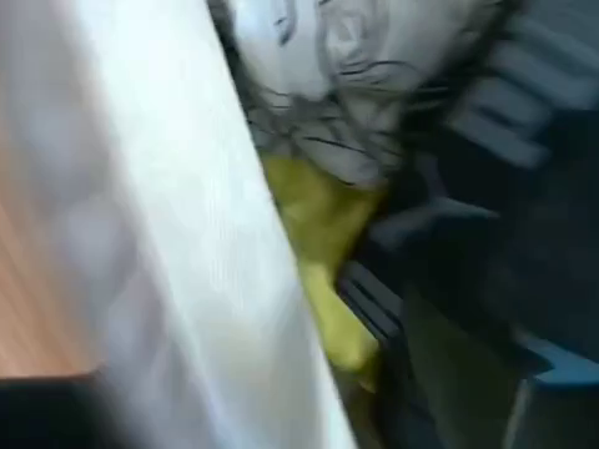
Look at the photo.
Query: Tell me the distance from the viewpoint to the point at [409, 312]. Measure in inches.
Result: 3.9 in.
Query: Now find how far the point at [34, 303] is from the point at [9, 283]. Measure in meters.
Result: 0.017 m.
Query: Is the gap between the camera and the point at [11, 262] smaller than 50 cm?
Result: Yes.
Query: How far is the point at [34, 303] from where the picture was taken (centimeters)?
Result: 22.1 cm.
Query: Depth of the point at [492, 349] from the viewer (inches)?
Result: 2.7 in.
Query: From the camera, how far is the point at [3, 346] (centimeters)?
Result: 22.1 cm.
